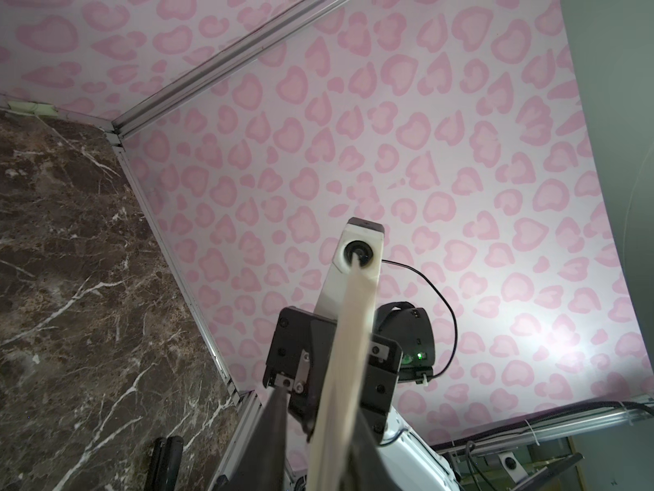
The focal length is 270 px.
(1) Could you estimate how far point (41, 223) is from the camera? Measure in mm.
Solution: 391
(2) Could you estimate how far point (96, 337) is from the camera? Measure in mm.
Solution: 413
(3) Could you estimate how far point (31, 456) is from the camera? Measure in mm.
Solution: 302
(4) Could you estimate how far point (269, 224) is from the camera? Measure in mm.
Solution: 672
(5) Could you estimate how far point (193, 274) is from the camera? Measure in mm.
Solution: 719
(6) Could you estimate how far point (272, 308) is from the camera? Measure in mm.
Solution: 722
